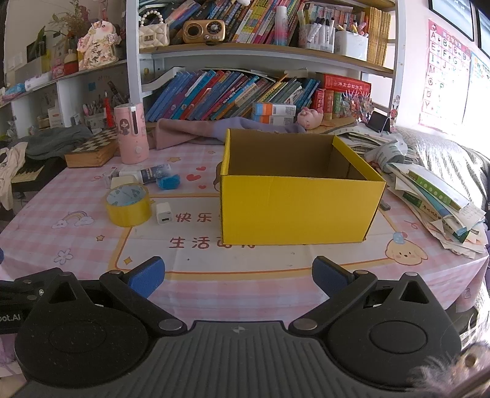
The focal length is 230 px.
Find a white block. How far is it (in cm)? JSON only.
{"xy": [164, 213], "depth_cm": 36.9}
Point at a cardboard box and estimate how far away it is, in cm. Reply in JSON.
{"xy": [290, 188], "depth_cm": 28.0}
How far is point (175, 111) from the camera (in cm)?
77.8
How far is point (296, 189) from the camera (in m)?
0.281
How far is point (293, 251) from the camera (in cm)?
33.2
